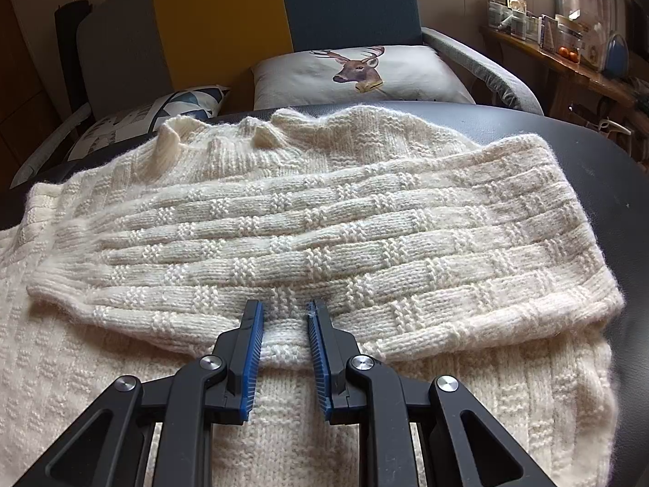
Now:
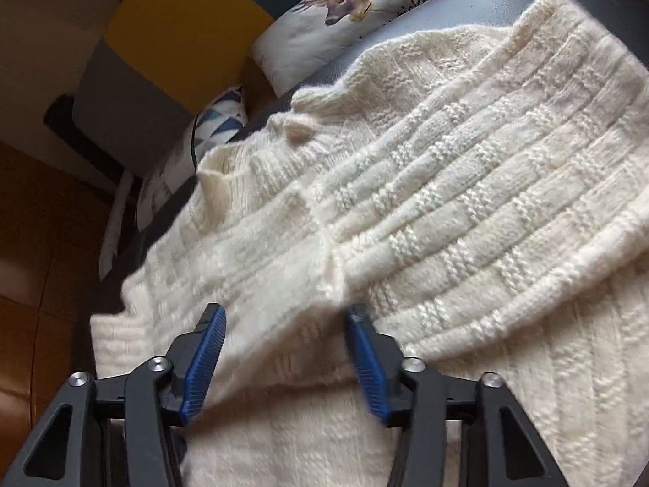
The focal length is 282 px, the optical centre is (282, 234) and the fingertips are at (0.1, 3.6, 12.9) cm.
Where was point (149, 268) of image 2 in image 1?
[67, 189]
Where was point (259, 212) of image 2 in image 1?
[196, 185]
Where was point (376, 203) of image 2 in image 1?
[306, 216]
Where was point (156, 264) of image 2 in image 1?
[76, 188]
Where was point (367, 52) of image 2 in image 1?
[359, 108]
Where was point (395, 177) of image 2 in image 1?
[332, 204]
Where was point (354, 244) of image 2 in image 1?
[273, 243]
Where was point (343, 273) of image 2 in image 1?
[255, 264]
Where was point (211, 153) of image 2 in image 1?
[180, 119]
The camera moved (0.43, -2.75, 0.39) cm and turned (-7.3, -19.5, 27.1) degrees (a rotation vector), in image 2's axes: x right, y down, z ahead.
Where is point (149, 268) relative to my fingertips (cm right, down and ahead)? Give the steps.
In image 1: (67, 189)
Lens distortion: too large to triangulate
Depth: about 29.3 cm
Right of the camera: about -15.1 cm
Down from the camera: about 3.9 cm
Offset = (right, down, depth) - fingertips = (-15.1, 3.9, 29.3) - (0.1, 3.6, 12.9) = (-15.2, 0.3, 16.4) cm
Is that point where the fingertips would close? no
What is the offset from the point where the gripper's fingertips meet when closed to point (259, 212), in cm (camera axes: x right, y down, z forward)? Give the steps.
In image 1: (196, 185)
Lens distortion: small
Without the rotation = (196, 185) rotated by (7.3, 19.5, -27.1) degrees = (270, 173)
Parallax in y = 173 - 212 = -39 px
Pixels from centre = 173 - 234 = -61 px
Depth = (focal length * move down - pixels from centre * move ahead) / parallax = (282 * (-2.75) - (-61) * 0.39) / (-39) = (-775.5 - (-23.79)) / (-39) = -751.71 / (-39) = 19.3 cm
Right of the camera = (x - centre x) * depth / focal length = (259 - 282) * 19.3 / 282 = -1.6 cm
Down from the camera = (y - centre y) * depth / focal length = (212 - 234) * 19.3 / 282 = -1.5 cm
Offset = (right, down, depth) - fingertips = (-1.6, -1.5, 19.3) - (0.1, 3.6, 12.9) = (-1.7, -5.1, 6.4) cm
Is that point where the fingertips would close? no
